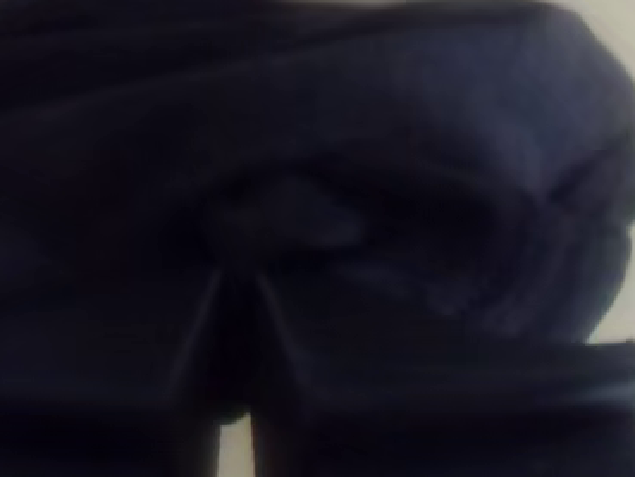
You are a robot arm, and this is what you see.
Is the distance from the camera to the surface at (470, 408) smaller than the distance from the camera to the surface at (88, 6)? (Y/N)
Y
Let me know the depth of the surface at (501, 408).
0.046 m
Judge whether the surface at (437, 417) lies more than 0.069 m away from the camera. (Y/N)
N
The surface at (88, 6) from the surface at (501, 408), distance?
0.195 m
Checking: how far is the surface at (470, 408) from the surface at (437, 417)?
0.003 m
